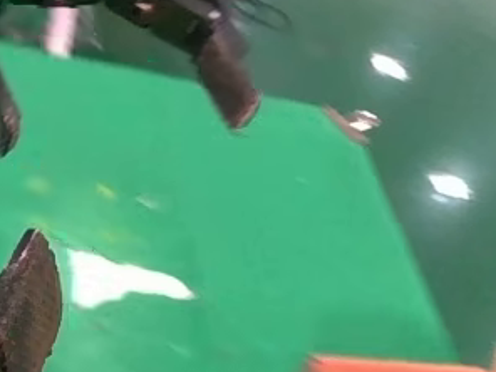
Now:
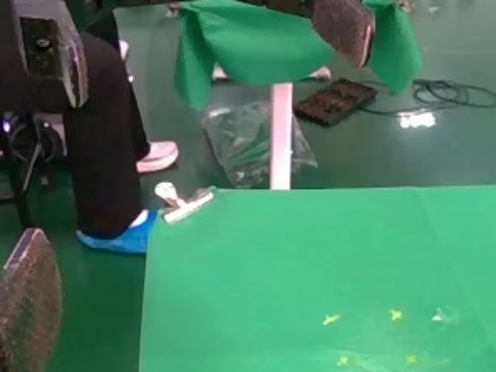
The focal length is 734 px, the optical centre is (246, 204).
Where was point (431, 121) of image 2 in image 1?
hidden
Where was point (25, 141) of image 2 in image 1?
out of view
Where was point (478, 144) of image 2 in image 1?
[264, 65]
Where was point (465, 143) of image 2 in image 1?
[252, 60]
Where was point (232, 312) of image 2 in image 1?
out of view
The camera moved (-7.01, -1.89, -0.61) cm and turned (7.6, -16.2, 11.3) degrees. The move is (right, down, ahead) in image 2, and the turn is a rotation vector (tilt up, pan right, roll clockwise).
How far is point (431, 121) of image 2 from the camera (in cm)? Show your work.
Same point in image 1: hidden, so can't triangulate
Depth ≈ 227.4 cm
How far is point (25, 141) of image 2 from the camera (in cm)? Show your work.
Same point in image 1: out of view, so can't triangulate
Depth ≈ 187.2 cm
